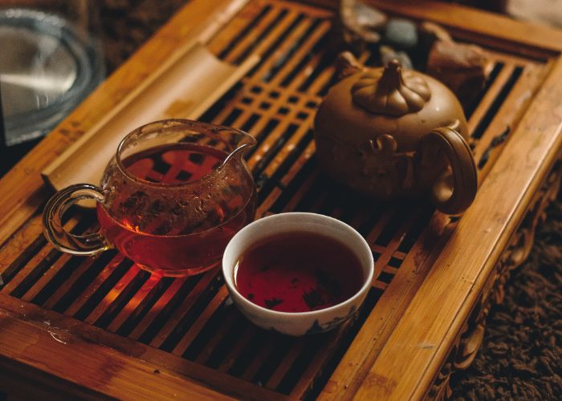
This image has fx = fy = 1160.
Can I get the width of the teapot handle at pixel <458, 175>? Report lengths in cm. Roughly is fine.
Side to side, the width of the teapot handle at pixel <458, 175> is about 3 cm.

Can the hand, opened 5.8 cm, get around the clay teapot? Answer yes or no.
No

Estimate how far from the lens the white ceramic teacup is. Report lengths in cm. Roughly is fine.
In this image, the depth of the white ceramic teacup is roughly 66 cm.

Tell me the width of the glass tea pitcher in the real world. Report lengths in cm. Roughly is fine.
The real width of the glass tea pitcher is roughly 9 cm.

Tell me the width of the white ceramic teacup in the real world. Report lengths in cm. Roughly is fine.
From the image, the width of the white ceramic teacup is estimated at 8 cm.

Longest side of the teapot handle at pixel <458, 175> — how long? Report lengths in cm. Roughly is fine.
End to end, the teapot handle at pixel <458, 175> spans about 5 cm.

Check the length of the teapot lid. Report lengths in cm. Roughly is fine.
In real life, the teapot lid is about 5 cm long.

